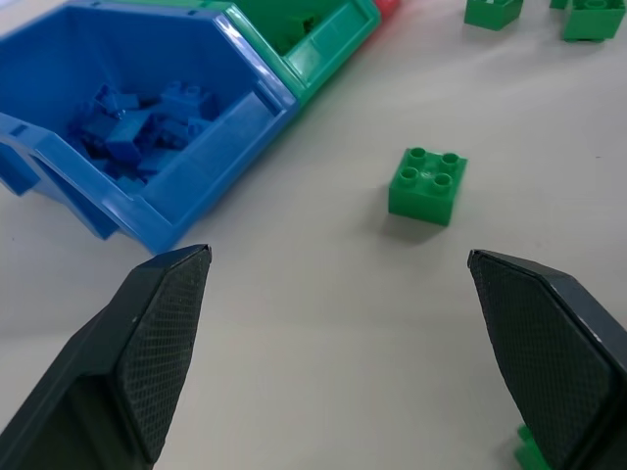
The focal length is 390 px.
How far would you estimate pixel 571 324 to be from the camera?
0.213 ft

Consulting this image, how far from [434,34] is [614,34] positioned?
0.123 meters

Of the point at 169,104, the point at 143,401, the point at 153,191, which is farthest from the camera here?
the point at 169,104

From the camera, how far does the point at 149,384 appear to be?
66mm

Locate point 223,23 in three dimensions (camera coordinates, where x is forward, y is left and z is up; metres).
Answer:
(0.215, 0.050, 0.120)

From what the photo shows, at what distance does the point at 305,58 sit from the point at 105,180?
14.8 centimetres

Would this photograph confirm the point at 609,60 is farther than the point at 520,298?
Yes

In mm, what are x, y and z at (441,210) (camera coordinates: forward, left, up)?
(186, -62, 13)

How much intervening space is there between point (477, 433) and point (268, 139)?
0.168 meters

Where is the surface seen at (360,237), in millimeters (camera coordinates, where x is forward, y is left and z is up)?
(193, -24, -1)

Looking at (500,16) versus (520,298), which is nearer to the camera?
(520,298)

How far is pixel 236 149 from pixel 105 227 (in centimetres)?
8.5

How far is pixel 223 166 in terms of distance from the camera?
0.630 feet

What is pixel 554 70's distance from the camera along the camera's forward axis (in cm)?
25.5

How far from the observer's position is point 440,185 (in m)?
0.183

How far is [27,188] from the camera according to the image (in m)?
0.255

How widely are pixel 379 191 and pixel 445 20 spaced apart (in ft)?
0.704

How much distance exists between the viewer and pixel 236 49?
0.216 meters

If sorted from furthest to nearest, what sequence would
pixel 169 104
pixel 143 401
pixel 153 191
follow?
pixel 169 104
pixel 153 191
pixel 143 401

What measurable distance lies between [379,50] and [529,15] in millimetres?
127

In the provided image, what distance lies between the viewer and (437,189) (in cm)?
18.4

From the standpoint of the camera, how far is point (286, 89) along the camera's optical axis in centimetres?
22.7
